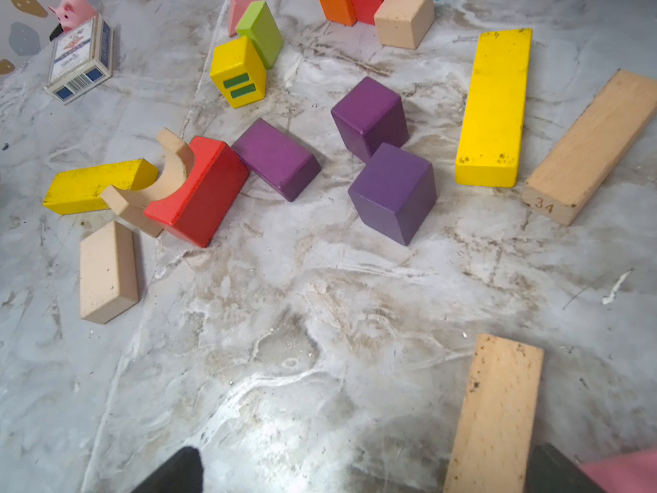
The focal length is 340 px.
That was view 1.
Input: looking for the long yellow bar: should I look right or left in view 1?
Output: right
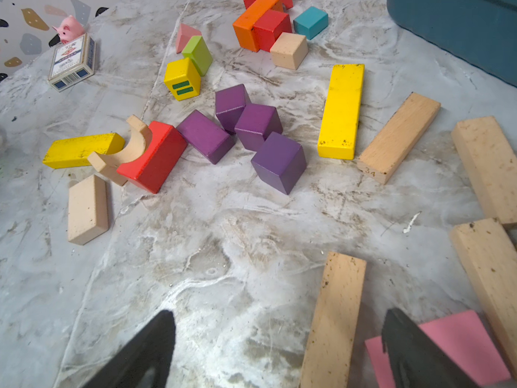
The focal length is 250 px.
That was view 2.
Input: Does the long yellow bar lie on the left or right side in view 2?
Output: right
